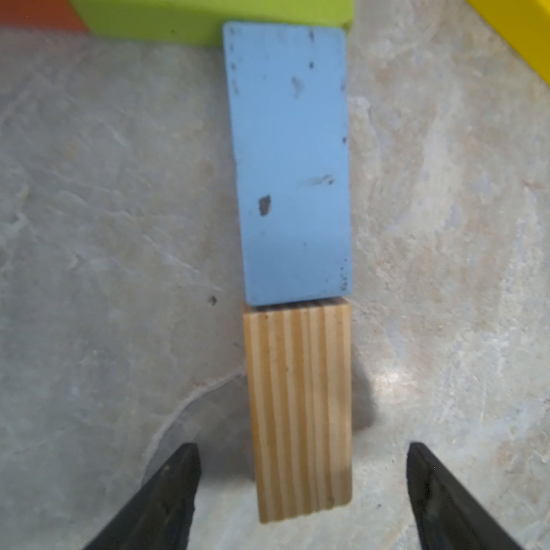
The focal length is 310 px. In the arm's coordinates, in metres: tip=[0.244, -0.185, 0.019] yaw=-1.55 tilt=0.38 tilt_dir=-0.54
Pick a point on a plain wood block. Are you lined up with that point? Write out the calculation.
Plain wood block: pixel (299, 409)
Spot straight below the gripper: (304, 454)
Gap right in the picture ~ -0.003 m
Gap up in the picture ~ 0.019 m
Picture right, in the arm's axes = (cos(yaw), sin(yaw)) = (cos(-1.55), sin(-1.55)) = (0.021, -1.000)
Picture up, in the arm's axes = (-sin(yaw), cos(yaw)) = (1.000, 0.021)
Move = gap right * picture right + gap up * picture up = -0.003 * (0.021, -1.000) + 0.019 * (1.000, 0.021) = (0.019, 0.003) m
Target = tip + move = (0.244, -0.185) + (0.019, 0.003) = (0.263, -0.182) m
Length of the move = sqrt(0.019**2 + 0.003**2) = 0.019 m
Lined up (within 0.02 m)? 0.019 < 0.02, so yes
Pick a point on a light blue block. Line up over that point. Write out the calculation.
Light blue block: pixel (292, 162)
Spot straight below the gripper: (304, 454)
Gap right in the picture ~ -0.004 m
Gap up in the picture ~ 0.079 m
Picture right, in the arm's axes = (cos(yaw), sin(yaw)) = (cos(-1.55), sin(-1.55)) = (0.021, -1.000)
Picture up, in the arm's axes = (-sin(yaw), cos(yaw)) = (1.000, 0.021)
Move = gap right * picture right + gap up * picture up = -0.004 * (0.021, -1.000) + 0.079 * (1.000, 0.021) = (0.079, 0.006) m
Target = tip + move = (0.244, -0.185) + (0.079, 0.006) = (0.323, -0.179) m
Length of the move = sqrt(0.079**2 + 0.006**2) = 0.079 m
Lined up before moving (within 0.02 m)? 0.079 >= 0.02, so no
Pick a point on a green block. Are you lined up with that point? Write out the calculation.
Green block: pixel (213, 19)
Spot straight below the gripper: (304, 454)
Gap right in the picture ~ -0.022 m
Gap up in the picture ~ 0.106 m
Picture right, in the arm's axes = (cos(yaw), sin(yaw)) = (cos(-1.55), sin(-1.55)) = (0.021, -1.000)
Picture up, in the arm's axes = (-sin(yaw), cos(yaw)) = (1.000, 0.021)
Move = gap right * picture right + gap up * picture up = -0.022 * (0.021, -1.000) + 0.106 * (1.000, 0.021) = (0.106, 0.024) m
Target = tip + move = (0.244, -0.185) + (0.106, 0.024) = (0.350, -0.161) m
Length of the move = sqrt(0.106**2 + 0.024**2) = 0.109 m
Lined up (within 0.02 m)? 0.109 >= 0.02, so no
